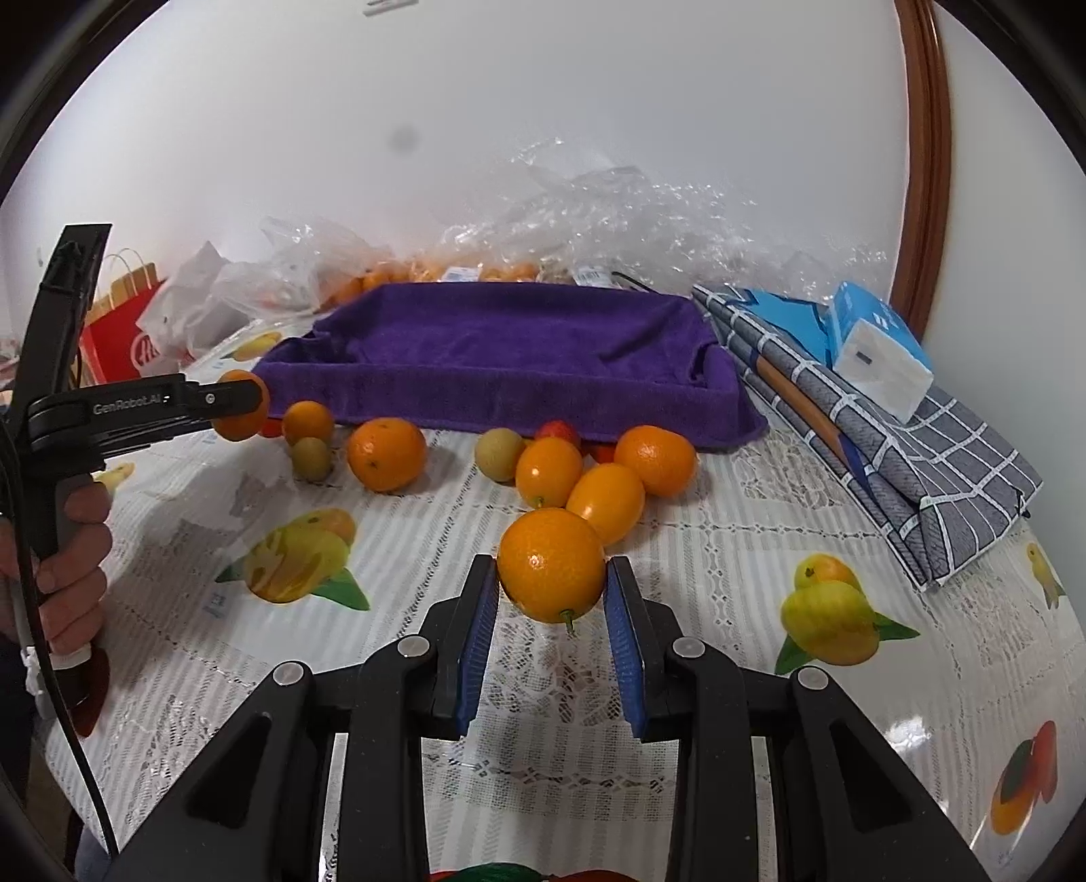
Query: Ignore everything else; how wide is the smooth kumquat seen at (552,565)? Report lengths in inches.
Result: approx. 1.1 inches
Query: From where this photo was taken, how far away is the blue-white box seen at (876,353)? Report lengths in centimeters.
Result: approx. 24.5 centimeters
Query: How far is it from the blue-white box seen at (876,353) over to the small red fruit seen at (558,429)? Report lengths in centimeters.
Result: approx. 26.2 centimeters
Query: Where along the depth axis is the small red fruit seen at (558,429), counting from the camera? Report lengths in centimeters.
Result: approx. 21.4 centimeters
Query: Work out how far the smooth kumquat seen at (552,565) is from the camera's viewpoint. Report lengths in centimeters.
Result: approx. 10.6 centimeters
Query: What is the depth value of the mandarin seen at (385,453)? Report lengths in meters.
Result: approx. 0.191 meters
